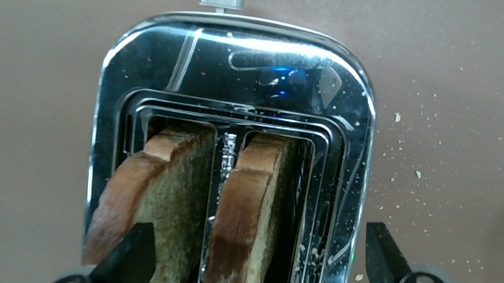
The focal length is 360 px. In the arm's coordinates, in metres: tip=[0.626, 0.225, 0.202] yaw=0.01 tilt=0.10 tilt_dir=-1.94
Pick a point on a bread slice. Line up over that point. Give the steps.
Bread slice: at (158, 187)
Where the gripper would land: (261, 230)
Error right in the image ≈ -0.050 m
Error up in the image ≈ 0.017 m
Image right, in the arm's axes = (cos(yaw), sin(yaw)) = (cos(0.01), sin(0.01)) = (1.000, 0.010)
Image up, in the arm's axes = (-sin(yaw), cos(yaw)) = (-0.010, 1.000)
Move = error right · image right + error up · image up = -0.050 · (1.000, 0.010) + 0.017 · (-0.010, 1.000) = (-0.050, 0.017) m
Target = tip + move = (0.626, 0.225) + (-0.050, 0.017) = (0.576, 0.242) m
Length of the move = √((-0.050)² + 0.017²) = 0.053 m
Lined up before moving (within 0.02 m)? 0.053 ≥ 0.02, so no
